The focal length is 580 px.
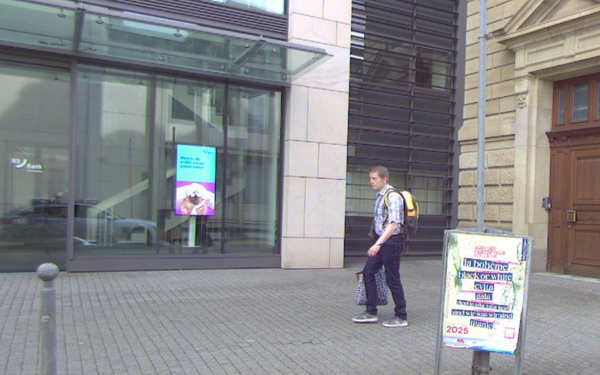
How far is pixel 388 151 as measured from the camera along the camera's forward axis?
13.2 metres

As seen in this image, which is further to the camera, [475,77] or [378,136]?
[378,136]

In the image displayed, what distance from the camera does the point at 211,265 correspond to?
10707 mm

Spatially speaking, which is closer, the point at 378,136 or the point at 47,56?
the point at 47,56

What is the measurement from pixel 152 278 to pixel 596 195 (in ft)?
27.0

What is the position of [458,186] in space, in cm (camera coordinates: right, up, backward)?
(379, 4, -1347)

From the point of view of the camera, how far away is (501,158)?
40.2 ft

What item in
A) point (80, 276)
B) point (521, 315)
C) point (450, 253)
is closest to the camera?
point (450, 253)

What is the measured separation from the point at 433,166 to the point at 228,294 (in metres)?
7.31

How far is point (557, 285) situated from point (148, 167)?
24008mm

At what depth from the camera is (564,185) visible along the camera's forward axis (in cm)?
1138

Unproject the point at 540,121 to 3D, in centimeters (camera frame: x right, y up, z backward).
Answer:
(506, 137, -1175)

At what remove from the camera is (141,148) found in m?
30.2

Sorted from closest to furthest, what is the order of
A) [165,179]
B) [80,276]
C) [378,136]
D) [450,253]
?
[450,253] < [80,276] < [378,136] < [165,179]

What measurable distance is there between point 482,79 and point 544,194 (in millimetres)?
8159

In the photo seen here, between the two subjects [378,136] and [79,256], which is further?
[378,136]

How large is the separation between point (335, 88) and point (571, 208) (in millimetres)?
5314

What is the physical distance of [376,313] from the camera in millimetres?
6861

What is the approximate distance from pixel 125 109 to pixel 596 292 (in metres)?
25.6

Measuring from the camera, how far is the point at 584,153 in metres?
11.0

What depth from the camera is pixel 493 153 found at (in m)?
12.5

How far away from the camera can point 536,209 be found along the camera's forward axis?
1170 cm

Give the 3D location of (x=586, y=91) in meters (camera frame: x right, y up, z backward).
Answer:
(5.73, 1.87, -11.03)
